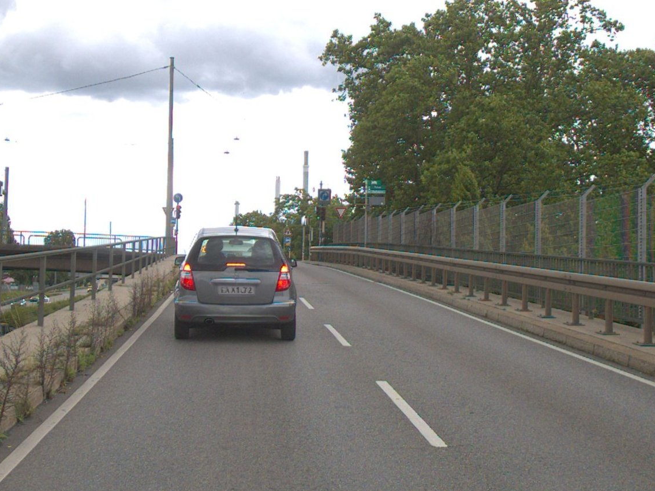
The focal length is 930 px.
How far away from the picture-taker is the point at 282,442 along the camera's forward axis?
702 centimetres

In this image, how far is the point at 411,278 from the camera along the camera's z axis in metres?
29.8

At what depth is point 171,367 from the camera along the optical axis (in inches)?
418

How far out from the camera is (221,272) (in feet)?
42.8

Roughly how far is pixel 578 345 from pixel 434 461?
752cm

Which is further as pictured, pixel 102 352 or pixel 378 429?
pixel 102 352

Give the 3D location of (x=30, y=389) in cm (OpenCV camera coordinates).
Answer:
(-235, 109, 725)

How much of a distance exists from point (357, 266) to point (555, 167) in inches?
523

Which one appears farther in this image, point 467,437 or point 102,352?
point 102,352

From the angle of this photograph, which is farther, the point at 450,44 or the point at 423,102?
the point at 450,44

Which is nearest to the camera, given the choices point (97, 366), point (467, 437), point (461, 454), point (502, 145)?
point (461, 454)

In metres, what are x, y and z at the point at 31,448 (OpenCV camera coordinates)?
(-2.12, 1.39, 6.59)

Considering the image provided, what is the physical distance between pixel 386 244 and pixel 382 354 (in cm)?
2482

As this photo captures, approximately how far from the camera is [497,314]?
696 inches

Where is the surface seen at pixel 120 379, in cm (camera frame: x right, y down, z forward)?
(-218, 135, 970)

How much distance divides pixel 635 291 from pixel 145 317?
26.8 ft

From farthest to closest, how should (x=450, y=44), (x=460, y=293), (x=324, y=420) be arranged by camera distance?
(x=450, y=44), (x=460, y=293), (x=324, y=420)

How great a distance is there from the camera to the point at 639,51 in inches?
2796

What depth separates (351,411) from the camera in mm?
8331

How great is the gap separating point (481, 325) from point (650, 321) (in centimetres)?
336

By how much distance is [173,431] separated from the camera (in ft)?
23.9

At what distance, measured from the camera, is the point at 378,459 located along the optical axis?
6.56 m

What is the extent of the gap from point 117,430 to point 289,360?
4.38 m
